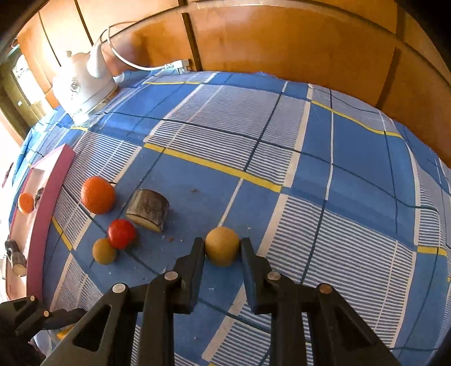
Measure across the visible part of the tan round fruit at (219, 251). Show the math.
True size: about 2.7 cm
Edges: (216, 265), (225, 227)
Size in pixels = sqrt((225 - 216)^2 + (265 - 227)^2) = 39 px
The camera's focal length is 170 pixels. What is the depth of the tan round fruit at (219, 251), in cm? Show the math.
Depth = focal length * true size / size in pixels = 170 * 2.7 / 39 = 11.8 cm
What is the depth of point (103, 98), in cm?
28.6
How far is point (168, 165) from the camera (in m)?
0.173
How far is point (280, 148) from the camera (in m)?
0.164
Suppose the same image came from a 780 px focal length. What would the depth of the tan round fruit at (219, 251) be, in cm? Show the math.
Depth = focal length * true size / size in pixels = 780 * 2.7 / 39 = 54.0 cm
